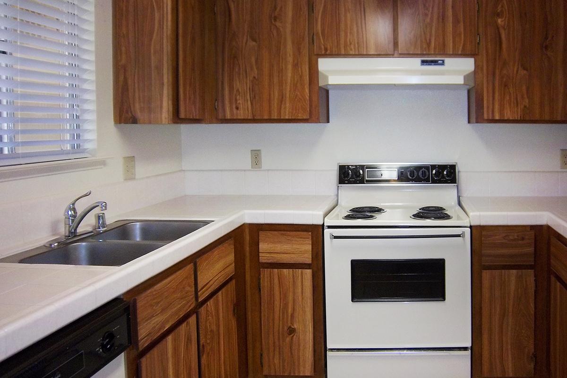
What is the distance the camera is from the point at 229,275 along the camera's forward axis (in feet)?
8.32

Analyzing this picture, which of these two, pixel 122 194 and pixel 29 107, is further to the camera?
pixel 122 194

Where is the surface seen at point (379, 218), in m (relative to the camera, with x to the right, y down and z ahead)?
(0.46, 0.14, 2.82)

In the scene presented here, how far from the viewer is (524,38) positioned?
2.91m

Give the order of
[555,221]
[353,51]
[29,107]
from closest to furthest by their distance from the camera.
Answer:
[29,107], [555,221], [353,51]

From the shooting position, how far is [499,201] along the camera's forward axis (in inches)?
119

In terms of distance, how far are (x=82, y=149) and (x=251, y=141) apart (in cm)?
121

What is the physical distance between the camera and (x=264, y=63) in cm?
303

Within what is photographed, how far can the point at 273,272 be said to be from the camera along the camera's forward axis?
279 centimetres

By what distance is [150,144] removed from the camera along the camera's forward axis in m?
3.05

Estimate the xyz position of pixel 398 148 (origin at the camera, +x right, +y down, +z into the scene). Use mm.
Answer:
(649, -231, 3336)

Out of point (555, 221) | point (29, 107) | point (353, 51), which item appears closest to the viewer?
point (29, 107)

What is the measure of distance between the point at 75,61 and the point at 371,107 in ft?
5.41

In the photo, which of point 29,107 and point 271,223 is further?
point 271,223

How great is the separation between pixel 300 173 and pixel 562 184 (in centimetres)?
145

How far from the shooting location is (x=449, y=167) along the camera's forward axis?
3.24 metres

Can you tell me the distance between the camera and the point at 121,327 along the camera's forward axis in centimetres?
155

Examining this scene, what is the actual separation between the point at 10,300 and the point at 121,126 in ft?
4.87

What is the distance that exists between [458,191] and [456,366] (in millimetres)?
975

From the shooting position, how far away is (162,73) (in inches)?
102

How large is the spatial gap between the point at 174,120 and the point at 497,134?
5.89 ft

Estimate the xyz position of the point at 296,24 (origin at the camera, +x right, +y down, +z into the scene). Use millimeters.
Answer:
(68, -836, 2992)

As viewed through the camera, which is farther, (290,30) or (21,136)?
(290,30)
